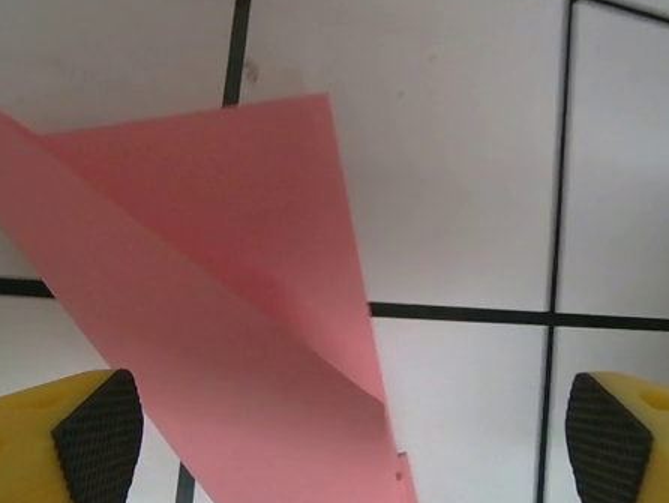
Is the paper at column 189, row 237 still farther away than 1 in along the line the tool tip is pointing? yes
